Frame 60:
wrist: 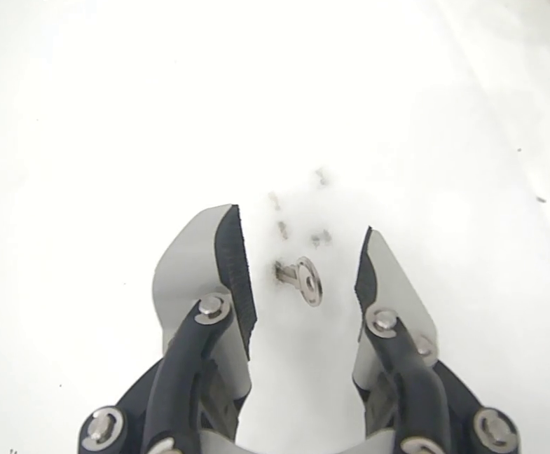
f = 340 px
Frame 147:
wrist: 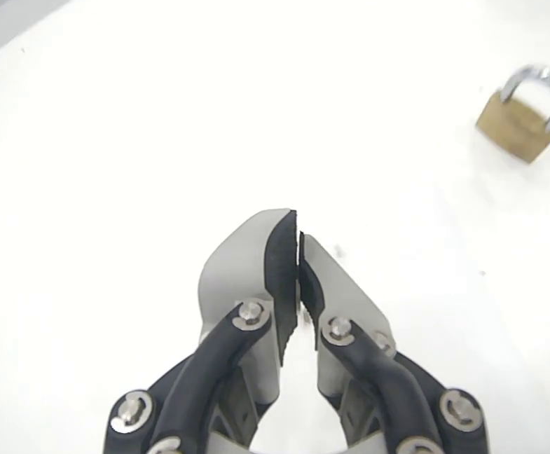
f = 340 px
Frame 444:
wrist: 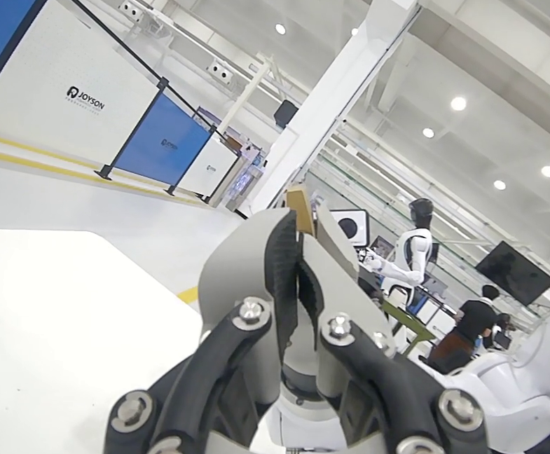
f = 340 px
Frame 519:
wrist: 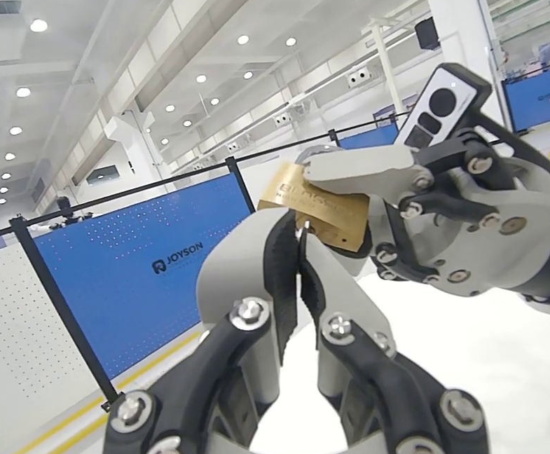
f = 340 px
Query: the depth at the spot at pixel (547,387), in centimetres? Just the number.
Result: 31.3
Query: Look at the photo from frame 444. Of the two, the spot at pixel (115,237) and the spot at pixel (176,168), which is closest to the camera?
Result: spot at pixel (115,237)
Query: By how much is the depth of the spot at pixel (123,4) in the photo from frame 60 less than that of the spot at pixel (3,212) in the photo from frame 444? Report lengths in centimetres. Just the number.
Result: 157.2
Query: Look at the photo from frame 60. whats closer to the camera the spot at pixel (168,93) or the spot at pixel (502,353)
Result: spot at pixel (502,353)
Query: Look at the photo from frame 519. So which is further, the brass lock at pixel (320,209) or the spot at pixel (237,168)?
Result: spot at pixel (237,168)
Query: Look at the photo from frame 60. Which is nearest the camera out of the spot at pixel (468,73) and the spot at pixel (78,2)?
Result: spot at pixel (468,73)
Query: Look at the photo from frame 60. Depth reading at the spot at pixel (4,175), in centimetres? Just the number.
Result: 21.1
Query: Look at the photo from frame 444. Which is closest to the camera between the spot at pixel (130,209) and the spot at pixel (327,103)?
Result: spot at pixel (130,209)
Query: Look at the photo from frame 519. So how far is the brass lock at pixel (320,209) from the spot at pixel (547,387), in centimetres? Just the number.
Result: 36.9
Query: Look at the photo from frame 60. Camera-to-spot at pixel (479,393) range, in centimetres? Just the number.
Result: 12.2
